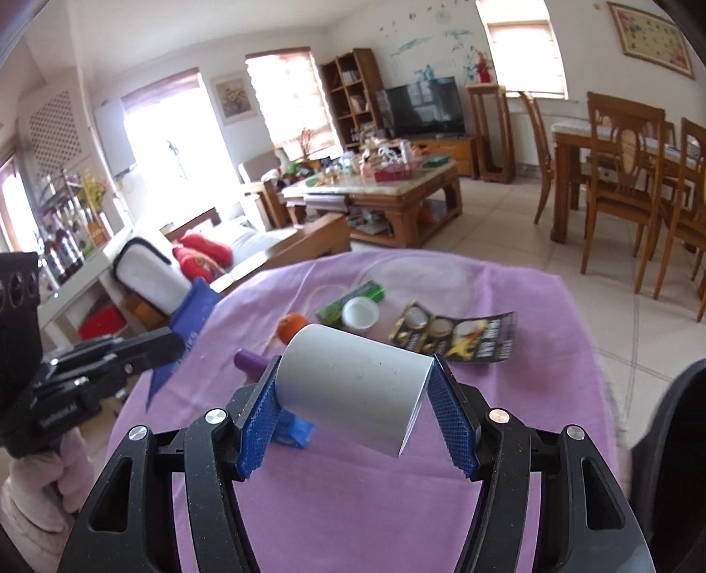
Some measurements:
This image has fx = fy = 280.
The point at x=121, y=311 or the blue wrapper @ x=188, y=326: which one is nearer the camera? The blue wrapper @ x=188, y=326
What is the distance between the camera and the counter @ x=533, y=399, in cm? 18 cm
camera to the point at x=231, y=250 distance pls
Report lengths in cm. 176 cm
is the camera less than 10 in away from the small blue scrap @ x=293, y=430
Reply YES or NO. YES
